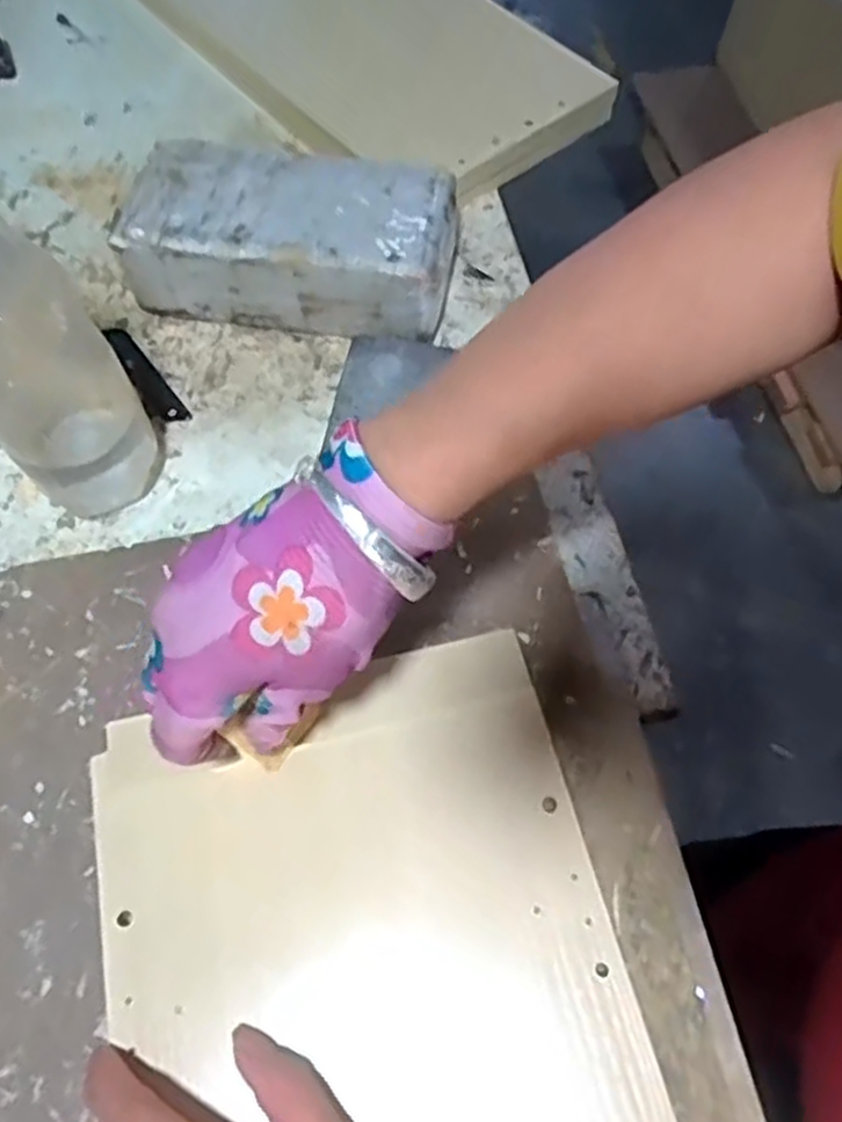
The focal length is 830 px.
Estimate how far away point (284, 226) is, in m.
0.51
